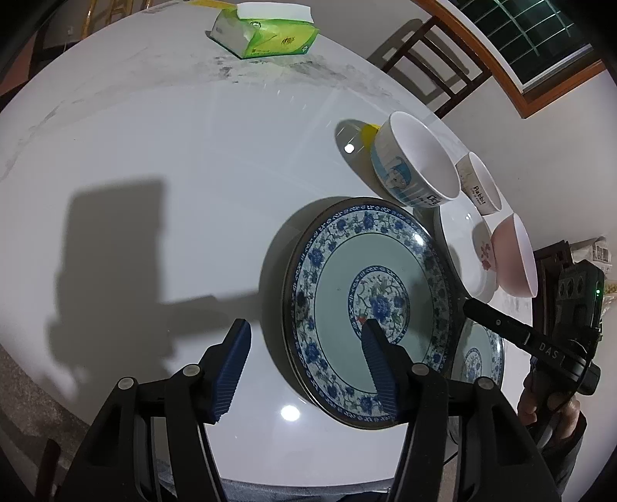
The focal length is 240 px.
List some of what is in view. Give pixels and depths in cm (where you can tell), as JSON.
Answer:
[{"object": "blue-and-white floral plate", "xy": [338, 277], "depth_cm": 18.2}, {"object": "green tissue pack", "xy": [266, 34]}]

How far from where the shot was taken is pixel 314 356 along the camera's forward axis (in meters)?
0.15

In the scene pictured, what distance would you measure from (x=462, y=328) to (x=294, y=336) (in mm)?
207

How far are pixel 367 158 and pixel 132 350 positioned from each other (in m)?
0.29

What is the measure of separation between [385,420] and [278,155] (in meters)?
0.24

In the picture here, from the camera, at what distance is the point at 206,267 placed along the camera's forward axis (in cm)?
14.8

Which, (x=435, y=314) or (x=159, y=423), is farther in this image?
(x=435, y=314)

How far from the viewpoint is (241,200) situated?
0.561ft

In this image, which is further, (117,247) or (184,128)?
(184,128)

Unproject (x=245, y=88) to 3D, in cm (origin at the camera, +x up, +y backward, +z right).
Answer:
(19.3, -20.6, -6.9)

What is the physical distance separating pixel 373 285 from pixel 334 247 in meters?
0.05

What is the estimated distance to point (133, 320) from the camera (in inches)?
4.61

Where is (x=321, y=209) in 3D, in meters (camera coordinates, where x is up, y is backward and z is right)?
(0.046, -0.201, 0.013)

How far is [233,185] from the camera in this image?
172 mm

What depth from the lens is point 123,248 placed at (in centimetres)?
12.4

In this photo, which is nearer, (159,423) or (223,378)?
(223,378)

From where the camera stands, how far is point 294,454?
134 millimetres

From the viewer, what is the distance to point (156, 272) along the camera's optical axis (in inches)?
5.19
